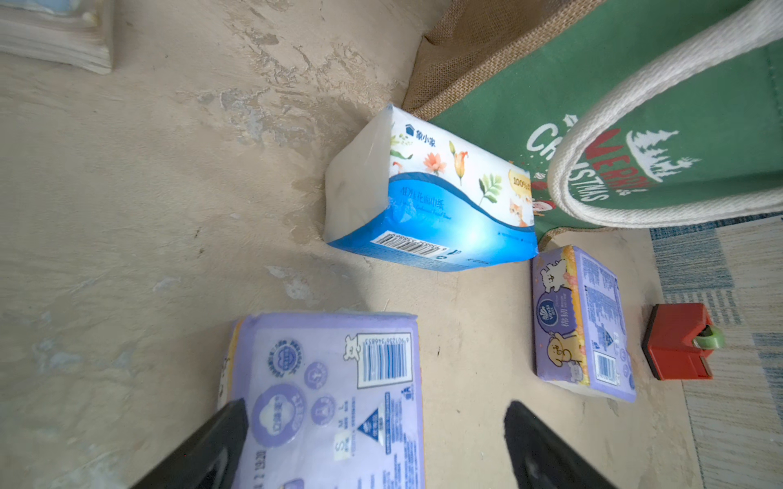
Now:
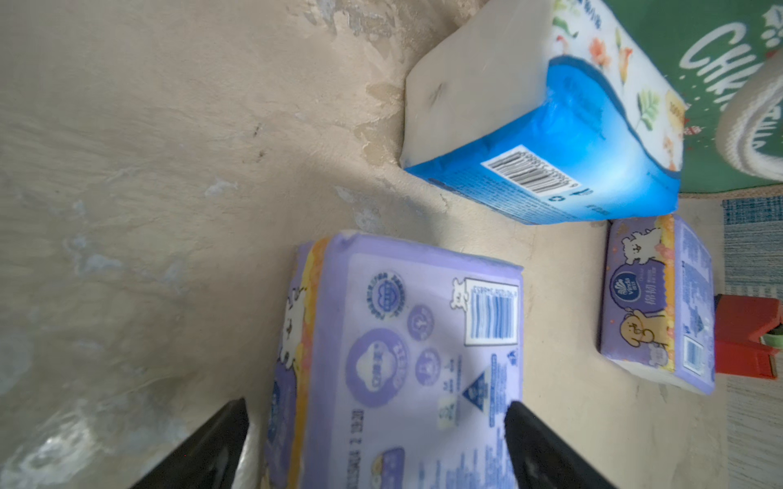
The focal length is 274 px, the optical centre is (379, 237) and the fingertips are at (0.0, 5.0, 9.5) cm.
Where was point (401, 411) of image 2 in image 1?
[300, 448]
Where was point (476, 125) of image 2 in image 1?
[361, 216]
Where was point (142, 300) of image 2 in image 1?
[97, 385]
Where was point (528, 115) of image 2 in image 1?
[381, 214]
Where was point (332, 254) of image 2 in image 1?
[243, 331]
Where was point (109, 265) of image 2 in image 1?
[70, 360]
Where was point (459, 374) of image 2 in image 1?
[354, 412]
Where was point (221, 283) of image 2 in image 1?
[165, 362]
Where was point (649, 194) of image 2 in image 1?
[508, 247]
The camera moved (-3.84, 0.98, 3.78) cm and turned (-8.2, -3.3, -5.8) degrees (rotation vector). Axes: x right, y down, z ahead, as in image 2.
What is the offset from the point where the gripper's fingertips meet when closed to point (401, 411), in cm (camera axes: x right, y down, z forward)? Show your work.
In image 1: (300, 448)
Lens distortion: small
Without the rotation = (300, 448) rotated by (8.2, 3.3, 5.8) degrees = (306, 382)
Disparity in x = 306 − 401 = -95 px
Pixels from centre = 306 − 379 = -73 px
Depth = (focal length × move right − pixels from centre × move ahead) / disparity = (274 × (-3.84) − (-73) × 3.78) / (-95) = (-1052.16 − (-275.94)) / (-95) = -776.22 / (-95) = 8.2 cm
Right of the camera ≈ 0.7 cm
Down from the camera ≈ 4.9 cm
From the fingertips = (right, down, depth) − fingertips = (0.7, 4.9, 8.2) − (0.0, 5.0, 9.5) = (0.7, -0.1, -1.3) cm
Between the fingers? yes
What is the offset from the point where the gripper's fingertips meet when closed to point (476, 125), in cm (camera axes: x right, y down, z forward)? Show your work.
In image 1: (361, 216)
Lens distortion: small
Without the rotation = (361, 216) rotated by (8.2, 3.3, 5.8) degrees = (381, 175)
Disparity in x = 381 − 476 = -95 px
Pixels from centre = 381 − 379 = 2 px
Depth = (focal length × move right − pixels from centre × move ahead) / disparity = (274 × (-3.84) − 2 × 3.78) / (-95) = (-1052.16 − 7.56) / (-95) = -1059.72 / (-95) = 11.2 cm
Right of the camera ≈ 4.0 cm
Down from the camera ≈ -4.3 cm
From the fingertips = (right, down, depth) − fingertips = (4.0, -4.3, 11.2) − (0.0, 5.0, 9.5) = (4.0, -9.3, 1.7) cm
Between the fingers? no
